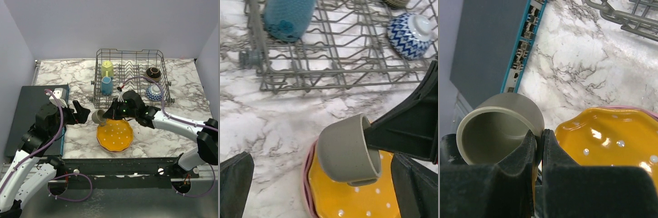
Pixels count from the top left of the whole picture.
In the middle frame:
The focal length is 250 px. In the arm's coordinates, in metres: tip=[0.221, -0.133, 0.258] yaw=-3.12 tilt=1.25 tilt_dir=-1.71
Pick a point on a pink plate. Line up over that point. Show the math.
Pink plate: at (306, 185)
Spot straight below the gripper: (257, 192)
Gap right in the image ≈ 0.059 m
Gap up in the image ≈ 0.008 m
Image right, in the arm's axes = (cos(yaw), sin(yaw)) = (cos(-3.12), sin(-3.12)) = (-1.000, -0.022)
Image up, in the arm's axes = (-sin(yaw), cos(yaw)) = (0.022, -1.000)
Move = gap right × image right + gap up × image up = 0.059 × (-1.000, -0.022) + 0.008 × (0.022, -1.000) = (-0.059, -0.009) m
Target = tip + move = (0.221, -0.133) + (-0.059, -0.009) = (0.162, -0.142) m
Distance to move = √((-0.059)² + (-0.009)²) = 0.060 m
Lined up before the move (within 0.02 m)? 0.060 ≥ 0.02, so no
